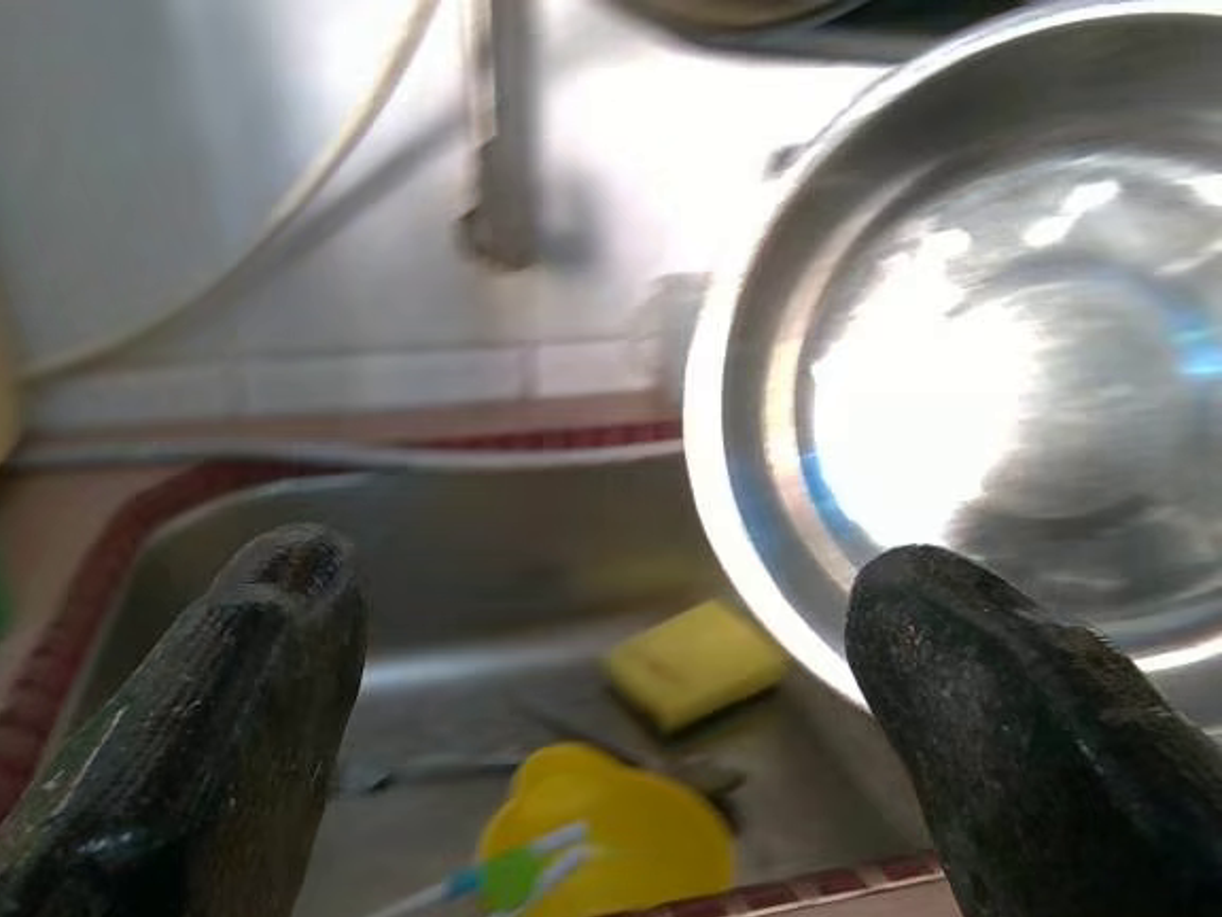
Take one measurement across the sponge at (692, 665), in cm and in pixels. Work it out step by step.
True size ≈ 7.1 cm
Edge pixels: (668, 619), (720, 716)
Size in pixels = √((720 − 668)² + (716 − 619)²) = 110 px
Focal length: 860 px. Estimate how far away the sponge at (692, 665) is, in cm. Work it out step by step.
Distance = focal length × true size ÷ size in pixels = 860 × 7.1 ÷ 110 = 55.5 cm
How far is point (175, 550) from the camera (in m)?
0.441
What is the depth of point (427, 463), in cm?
49.3
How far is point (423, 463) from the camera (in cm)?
49.3
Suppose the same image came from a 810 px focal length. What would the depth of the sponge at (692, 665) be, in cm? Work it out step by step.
Distance = focal length × true size ÷ size in pixels = 810 × 7.1 ÷ 110 = 52.3 cm
